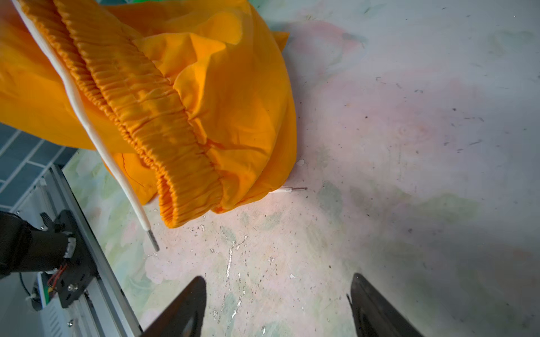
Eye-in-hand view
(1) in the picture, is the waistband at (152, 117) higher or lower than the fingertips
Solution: In the picture, the waistband at (152, 117) appears higher than the fingertips.
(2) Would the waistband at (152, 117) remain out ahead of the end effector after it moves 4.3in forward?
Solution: nope
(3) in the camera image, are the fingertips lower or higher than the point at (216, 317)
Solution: In the camera image, the fingertips appear higher than the point at (216, 317).
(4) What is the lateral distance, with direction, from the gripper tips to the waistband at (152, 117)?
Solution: For the waistband at (152, 117): 7.6cm to the left.
